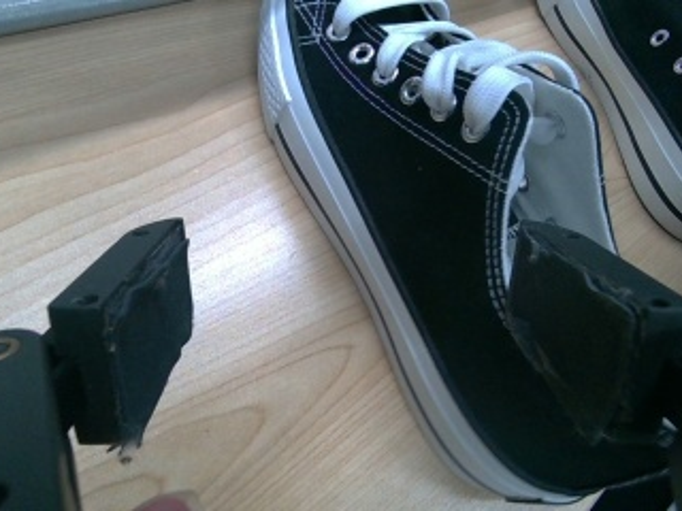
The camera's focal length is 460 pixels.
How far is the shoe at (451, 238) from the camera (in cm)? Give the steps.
Actual size ≈ 9.3 cm
Endpoints: (359, 285), (599, 165)
Size in pixels = √((599 − 359)² + (285 − 165)²) = 268 px
Depth = focal length × actual size ÷ size in pixels = 460 × 9.3 ÷ 268 = 16.0 cm
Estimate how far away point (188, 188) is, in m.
0.184
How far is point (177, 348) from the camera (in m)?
0.098
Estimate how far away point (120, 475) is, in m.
0.138
